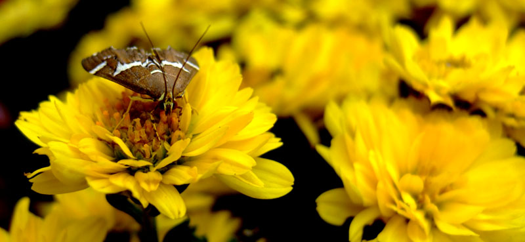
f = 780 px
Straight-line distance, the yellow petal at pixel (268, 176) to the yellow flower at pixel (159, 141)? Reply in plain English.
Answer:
About 20 mm.
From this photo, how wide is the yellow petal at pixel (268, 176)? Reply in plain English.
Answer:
I'd put it at 7 mm.
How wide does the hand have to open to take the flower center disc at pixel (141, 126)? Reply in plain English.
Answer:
Around 15 mm, I'd say.
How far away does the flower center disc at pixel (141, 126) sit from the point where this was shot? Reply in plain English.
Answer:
Close to 141 mm.
